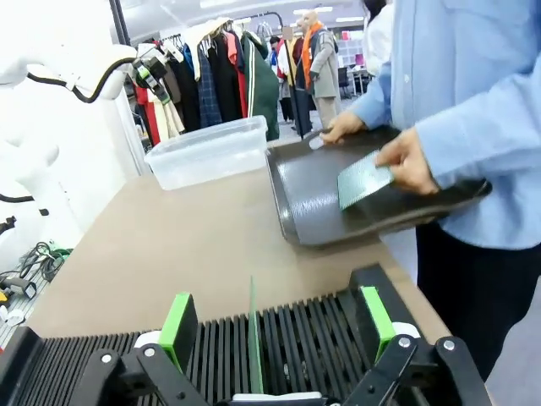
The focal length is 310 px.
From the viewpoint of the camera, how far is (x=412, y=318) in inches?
8.76

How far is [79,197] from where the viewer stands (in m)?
1.857

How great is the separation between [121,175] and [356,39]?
7581mm

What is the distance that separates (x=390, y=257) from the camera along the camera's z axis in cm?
36.6

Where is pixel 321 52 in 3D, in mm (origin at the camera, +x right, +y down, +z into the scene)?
(528, -1653, 2863)

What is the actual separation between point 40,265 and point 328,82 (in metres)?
3.061

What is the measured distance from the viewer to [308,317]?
0.294 m

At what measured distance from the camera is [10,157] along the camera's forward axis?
684 mm

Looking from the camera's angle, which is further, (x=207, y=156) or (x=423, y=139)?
(x=207, y=156)

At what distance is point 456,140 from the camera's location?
0.993ft

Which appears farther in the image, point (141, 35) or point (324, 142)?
point (141, 35)

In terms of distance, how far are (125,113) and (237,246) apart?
1.981 m

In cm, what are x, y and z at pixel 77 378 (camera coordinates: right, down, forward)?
(-21.1, 18.3, 24.8)

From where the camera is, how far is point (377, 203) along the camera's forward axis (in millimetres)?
419

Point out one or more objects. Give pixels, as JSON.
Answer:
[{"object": "upright PCB", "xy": [253, 338]}]

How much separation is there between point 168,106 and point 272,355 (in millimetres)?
1909

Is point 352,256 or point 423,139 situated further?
point 352,256

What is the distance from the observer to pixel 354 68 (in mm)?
7129
